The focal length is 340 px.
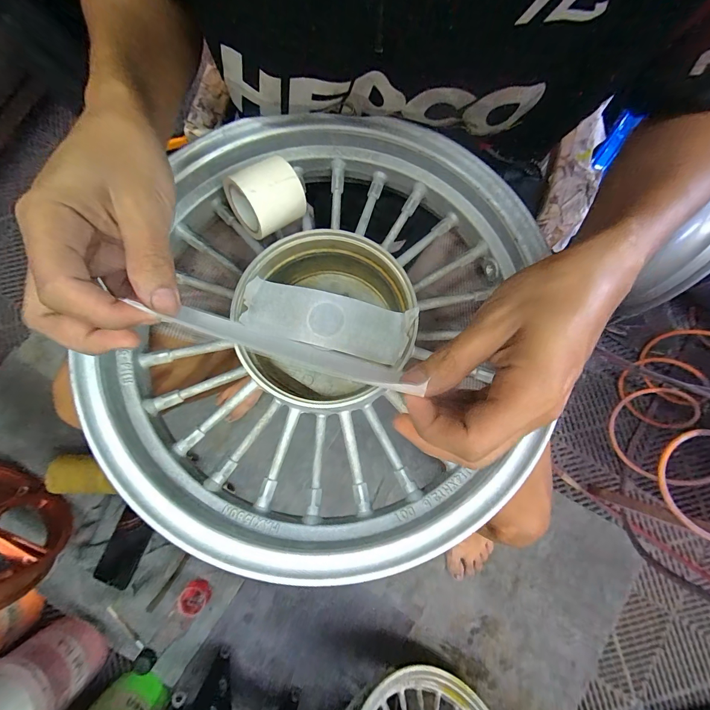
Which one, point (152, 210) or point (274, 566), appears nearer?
point (152, 210)

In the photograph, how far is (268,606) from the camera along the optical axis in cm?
72.5

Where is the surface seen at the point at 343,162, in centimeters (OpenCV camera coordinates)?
(-1.1, -18.7, 33.1)

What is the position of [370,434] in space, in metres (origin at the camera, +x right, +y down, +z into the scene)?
(0.035, 0.182, 0.781)

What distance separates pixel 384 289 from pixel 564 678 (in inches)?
35.91

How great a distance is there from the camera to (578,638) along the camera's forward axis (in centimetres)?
72.0

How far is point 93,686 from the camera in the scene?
2.187 feet

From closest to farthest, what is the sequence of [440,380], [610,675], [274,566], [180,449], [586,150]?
1. [440,380]
2. [274,566]
3. [180,449]
4. [586,150]
5. [610,675]

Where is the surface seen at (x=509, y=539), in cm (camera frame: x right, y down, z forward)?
(13.8, 16.4, 30.3)

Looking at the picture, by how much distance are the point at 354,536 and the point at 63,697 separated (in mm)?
774

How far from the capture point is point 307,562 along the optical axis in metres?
0.235

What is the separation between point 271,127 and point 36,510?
36.22 inches

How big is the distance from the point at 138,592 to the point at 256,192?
33.00 inches

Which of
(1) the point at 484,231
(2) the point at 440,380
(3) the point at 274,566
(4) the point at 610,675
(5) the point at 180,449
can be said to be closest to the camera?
(2) the point at 440,380

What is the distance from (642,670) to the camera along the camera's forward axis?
0.710 metres

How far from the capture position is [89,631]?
2.249 ft

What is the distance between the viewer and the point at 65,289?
157 mm

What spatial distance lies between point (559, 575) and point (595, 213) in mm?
798

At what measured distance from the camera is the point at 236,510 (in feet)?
0.839

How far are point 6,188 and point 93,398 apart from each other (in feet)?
3.292

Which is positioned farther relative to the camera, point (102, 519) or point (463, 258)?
point (102, 519)

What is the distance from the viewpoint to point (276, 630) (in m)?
0.716

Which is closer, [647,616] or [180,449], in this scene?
[180,449]
